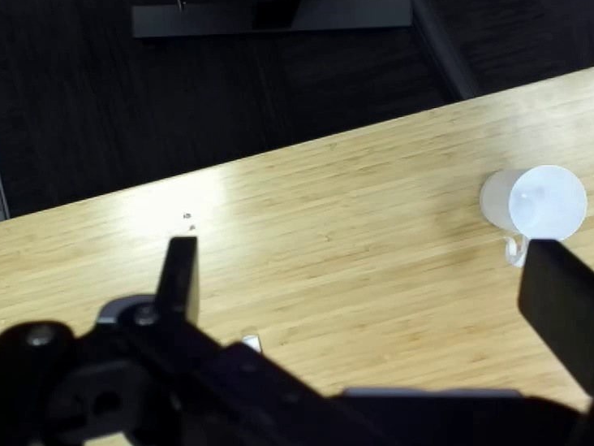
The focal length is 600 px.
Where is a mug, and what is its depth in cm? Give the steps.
Location: (548, 204)
Edges: (495, 226), (578, 178)
Apparent size = √((578 - 495)² + (226 - 178)²) = 96 px
Actual size ≈ 9.0 cm
Depth = focal length × actual size / apparent size = 600 × 9.0 / 96 = 56.2 cm
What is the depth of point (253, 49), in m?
1.40
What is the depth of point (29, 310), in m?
0.66
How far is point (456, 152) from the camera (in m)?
0.64
